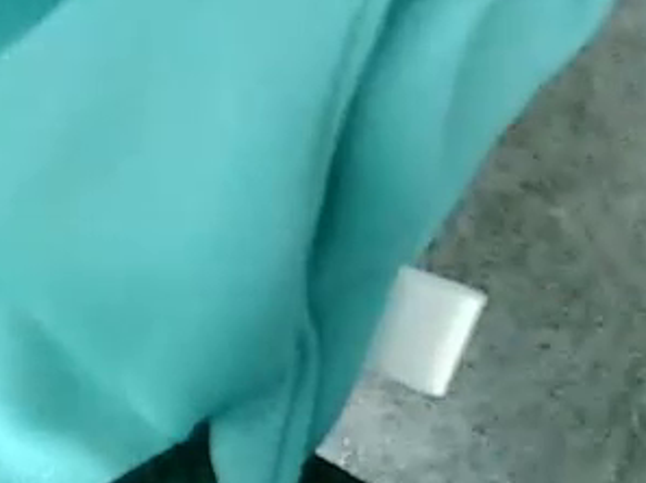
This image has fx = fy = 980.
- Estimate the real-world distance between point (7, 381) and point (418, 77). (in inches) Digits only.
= 3.0
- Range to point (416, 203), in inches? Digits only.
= 5.5
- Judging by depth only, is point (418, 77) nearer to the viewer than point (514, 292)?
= yes
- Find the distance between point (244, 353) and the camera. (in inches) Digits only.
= 5.6
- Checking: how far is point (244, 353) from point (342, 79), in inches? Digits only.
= 1.6
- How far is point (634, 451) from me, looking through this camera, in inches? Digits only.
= 7.5
